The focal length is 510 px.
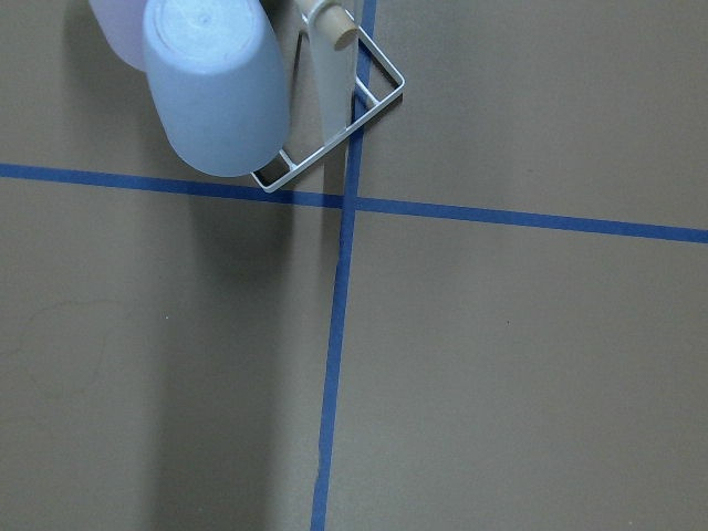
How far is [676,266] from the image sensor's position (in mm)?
383

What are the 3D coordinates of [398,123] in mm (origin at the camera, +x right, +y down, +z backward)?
(34, -107, -387)

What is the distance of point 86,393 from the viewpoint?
371mm

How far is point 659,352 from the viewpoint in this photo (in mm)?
379

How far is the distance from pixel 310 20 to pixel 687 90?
33.1 cm

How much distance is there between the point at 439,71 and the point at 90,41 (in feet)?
0.879

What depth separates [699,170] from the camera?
15.27 inches

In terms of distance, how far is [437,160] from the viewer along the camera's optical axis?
0.386 m

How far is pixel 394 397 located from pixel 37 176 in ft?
1.027

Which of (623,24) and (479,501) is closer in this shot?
(479,501)

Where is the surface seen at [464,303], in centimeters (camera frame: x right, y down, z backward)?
(8.1, 3.0, -37.9)

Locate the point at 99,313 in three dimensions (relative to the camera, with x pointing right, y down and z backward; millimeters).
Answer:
(-188, 37, -375)

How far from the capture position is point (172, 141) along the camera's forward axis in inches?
11.71

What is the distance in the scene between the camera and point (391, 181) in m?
0.384

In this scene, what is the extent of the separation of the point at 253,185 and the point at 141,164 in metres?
0.086

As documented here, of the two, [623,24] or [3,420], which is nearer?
[3,420]

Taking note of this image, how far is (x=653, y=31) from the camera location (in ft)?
1.294

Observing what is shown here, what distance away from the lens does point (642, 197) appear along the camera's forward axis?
0.386 m

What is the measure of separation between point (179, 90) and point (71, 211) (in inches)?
7.87

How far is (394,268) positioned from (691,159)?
24.3 cm
